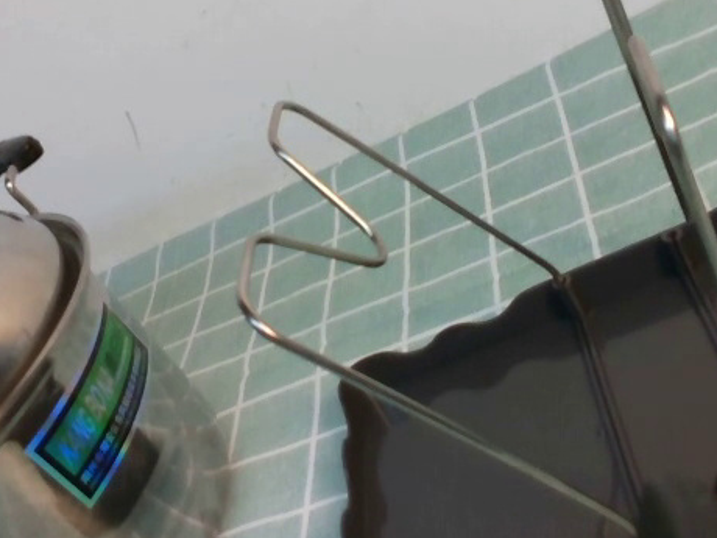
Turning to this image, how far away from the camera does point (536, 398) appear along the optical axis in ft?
1.314

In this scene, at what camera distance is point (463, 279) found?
0.486m

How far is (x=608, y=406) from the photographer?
37.9cm

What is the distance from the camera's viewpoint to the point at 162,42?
582mm

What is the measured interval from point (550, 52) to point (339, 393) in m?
0.271

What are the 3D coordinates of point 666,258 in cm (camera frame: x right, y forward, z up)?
(13.0, 40.5, 0.5)

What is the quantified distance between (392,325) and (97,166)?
0.885 ft

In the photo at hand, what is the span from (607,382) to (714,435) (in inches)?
2.01

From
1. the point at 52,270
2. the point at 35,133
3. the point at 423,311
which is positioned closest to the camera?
the point at 52,270

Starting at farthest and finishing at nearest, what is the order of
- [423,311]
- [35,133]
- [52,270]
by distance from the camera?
1. [35,133]
2. [423,311]
3. [52,270]

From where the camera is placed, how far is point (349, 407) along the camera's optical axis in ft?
1.452

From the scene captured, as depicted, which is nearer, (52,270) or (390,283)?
(52,270)

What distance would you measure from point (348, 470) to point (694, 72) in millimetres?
281

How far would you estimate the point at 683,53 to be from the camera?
1.729ft

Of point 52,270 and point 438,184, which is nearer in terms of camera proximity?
point 52,270

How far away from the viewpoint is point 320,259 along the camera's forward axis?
56.8cm

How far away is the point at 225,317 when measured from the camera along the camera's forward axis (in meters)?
0.577

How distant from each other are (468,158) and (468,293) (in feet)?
0.387

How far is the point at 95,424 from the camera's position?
36.6cm

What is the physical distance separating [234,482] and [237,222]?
0.786ft

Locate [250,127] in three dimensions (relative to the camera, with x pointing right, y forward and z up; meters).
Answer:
(-0.072, 0.626, 0.094)

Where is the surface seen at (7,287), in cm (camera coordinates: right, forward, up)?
(-13.8, 36.8, -0.7)
